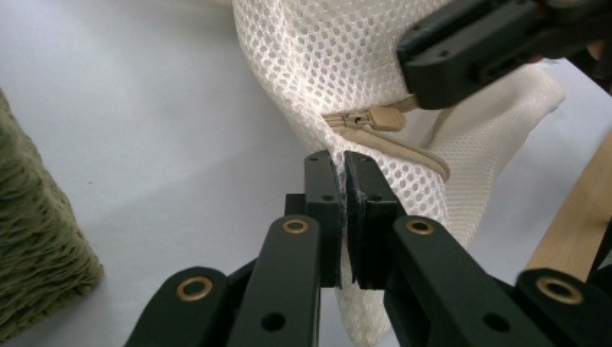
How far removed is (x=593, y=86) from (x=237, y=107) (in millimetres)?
444

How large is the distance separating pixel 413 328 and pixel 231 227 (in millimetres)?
112

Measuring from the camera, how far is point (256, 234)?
6.34 inches

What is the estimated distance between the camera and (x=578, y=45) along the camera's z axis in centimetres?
9.5

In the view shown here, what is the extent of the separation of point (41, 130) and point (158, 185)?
6.0 centimetres

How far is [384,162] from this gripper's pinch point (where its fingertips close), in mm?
18

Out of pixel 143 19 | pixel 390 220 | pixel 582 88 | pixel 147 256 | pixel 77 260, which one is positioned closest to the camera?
pixel 390 220

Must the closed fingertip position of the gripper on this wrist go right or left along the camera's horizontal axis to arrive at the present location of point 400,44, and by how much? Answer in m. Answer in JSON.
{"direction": "right", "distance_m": 0.024}

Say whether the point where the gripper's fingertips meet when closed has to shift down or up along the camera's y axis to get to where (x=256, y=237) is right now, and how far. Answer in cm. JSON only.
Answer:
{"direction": "down", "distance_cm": 3.1}

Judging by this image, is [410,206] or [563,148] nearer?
[410,206]

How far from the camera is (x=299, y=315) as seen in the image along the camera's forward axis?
0.162ft

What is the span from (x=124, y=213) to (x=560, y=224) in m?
0.333

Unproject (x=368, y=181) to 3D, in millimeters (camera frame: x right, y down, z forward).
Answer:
(17, 2, 84)

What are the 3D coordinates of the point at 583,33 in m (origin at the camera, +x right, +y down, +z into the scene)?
(0.083, -0.042, 0.093)

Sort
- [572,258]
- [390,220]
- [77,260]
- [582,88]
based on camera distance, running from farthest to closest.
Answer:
[582,88] > [572,258] > [77,260] > [390,220]

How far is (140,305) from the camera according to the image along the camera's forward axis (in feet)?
0.427

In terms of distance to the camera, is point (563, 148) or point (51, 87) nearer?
point (51, 87)

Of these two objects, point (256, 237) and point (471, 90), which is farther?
point (256, 237)

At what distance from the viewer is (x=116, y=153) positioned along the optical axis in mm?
156

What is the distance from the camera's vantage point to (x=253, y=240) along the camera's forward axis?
15.9 cm

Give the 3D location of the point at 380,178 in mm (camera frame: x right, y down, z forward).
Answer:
(20, 1, 86)

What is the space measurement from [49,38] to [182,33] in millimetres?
72

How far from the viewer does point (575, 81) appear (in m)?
0.372

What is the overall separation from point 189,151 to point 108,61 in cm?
7.3

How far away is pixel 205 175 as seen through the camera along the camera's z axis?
167mm

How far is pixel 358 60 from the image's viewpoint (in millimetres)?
140

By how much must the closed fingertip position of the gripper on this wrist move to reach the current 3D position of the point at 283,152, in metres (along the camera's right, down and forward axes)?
(-0.023, -0.015, 0.078)
